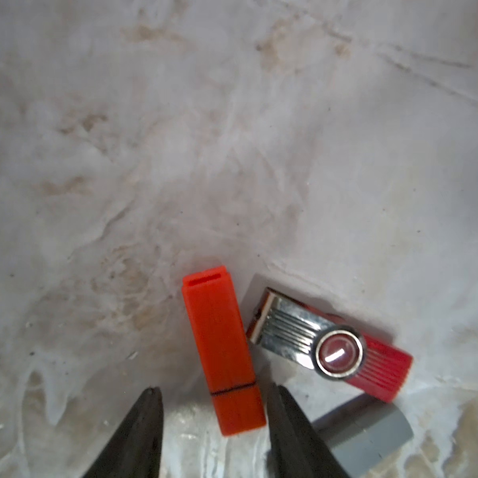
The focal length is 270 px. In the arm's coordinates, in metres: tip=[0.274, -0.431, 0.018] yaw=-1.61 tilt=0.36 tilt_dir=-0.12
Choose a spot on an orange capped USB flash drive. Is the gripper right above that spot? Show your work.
Orange capped USB flash drive: at (222, 351)
Spot straight below the gripper: (218, 397)
Error right in the image ~ 0.001 m
Error up in the image ~ 0.019 m
Image right, in the arm's axes = (cos(yaw), sin(yaw)) = (cos(-1.61), sin(-1.61)) = (-0.039, -0.999)
Image up, in the arm's axes = (-sin(yaw), cos(yaw)) = (0.999, -0.039)
Move = error right * image right + error up * image up = 0.001 * (-0.039, -0.999) + 0.019 * (0.999, -0.039) = (0.019, -0.002) m
New position = tip + move = (0.274, -0.431) + (0.019, -0.002) = (0.293, -0.433) m
Length of the move = sqrt(0.019**2 + (-0.002)**2) = 0.019 m
Lined up (within 0.02 m)? 0.019 < 0.02, so yes
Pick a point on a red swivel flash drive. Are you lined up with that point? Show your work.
Red swivel flash drive: at (327, 347)
Spot straight below the gripper: (218, 397)
Error right in the image ~ 0.035 m
Error up in the image ~ 0.020 m
Image right, in the arm's axes = (cos(yaw), sin(yaw)) = (cos(-1.61), sin(-1.61)) = (-0.039, -0.999)
Image up, in the arm's axes = (-sin(yaw), cos(yaw)) = (0.999, -0.039)
Move = error right * image right + error up * image up = 0.035 * (-0.039, -0.999) + 0.020 * (0.999, -0.039) = (0.019, -0.036) m
New position = tip + move = (0.274, -0.431) + (0.019, -0.036) = (0.293, -0.467) m
Length of the move = sqrt(0.019**2 + (-0.036)**2) = 0.041 m
Lined up (within 0.02 m)? 0.041 >= 0.02, so no
